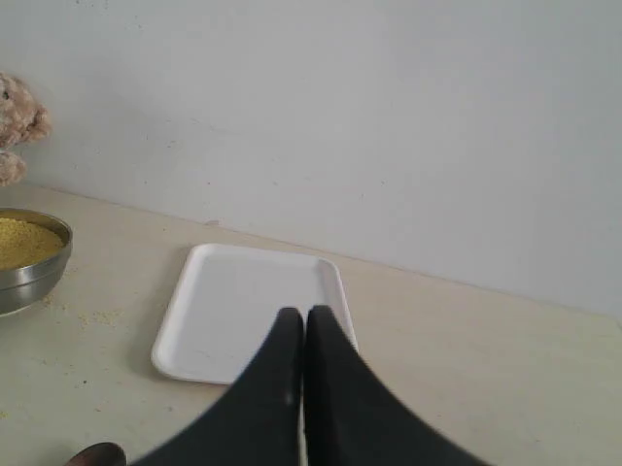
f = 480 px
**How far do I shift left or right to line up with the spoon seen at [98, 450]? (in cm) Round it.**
14 cm to the left, roughly.

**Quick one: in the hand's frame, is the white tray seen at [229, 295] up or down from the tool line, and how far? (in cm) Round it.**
The up/down move of the end effector in its own frame that lines it up with the white tray seen at [229, 295] is 21 cm down.

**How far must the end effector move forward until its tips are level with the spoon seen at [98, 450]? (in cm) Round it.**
It's 14 cm.

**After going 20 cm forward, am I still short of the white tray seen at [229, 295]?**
yes

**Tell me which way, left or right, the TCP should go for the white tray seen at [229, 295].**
Left for the white tray seen at [229, 295].

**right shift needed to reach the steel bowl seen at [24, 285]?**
no

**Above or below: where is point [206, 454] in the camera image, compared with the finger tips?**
In the camera image, point [206, 454] is below the finger tips.

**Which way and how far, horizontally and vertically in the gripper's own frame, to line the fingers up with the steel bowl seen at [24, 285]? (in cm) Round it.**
The in-plane displacement from the gripper axis to the steel bowl seen at [24, 285] amounts to 25 cm to the left and 14 cm down.

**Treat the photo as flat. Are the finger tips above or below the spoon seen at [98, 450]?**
The finger tips appear above the spoon seen at [98, 450] in the photo.

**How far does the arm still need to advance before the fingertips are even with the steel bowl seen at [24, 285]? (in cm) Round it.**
The steel bowl seen at [24, 285] is 28 cm ahead.

